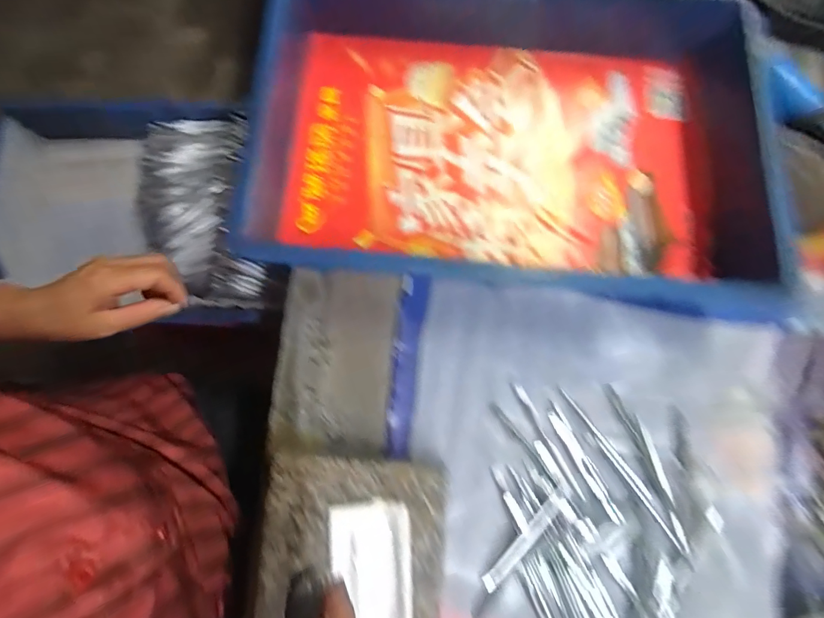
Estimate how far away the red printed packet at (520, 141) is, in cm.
40.1
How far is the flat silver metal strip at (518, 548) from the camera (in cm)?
32.2
